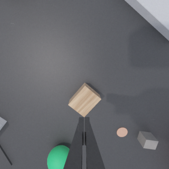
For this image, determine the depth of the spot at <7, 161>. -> ~10.8 inches.
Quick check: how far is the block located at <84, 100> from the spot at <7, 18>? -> ~8.0 inches.
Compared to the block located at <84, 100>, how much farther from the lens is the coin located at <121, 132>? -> ~1.8 inches.
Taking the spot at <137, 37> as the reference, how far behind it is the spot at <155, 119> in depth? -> ~1.7 inches.
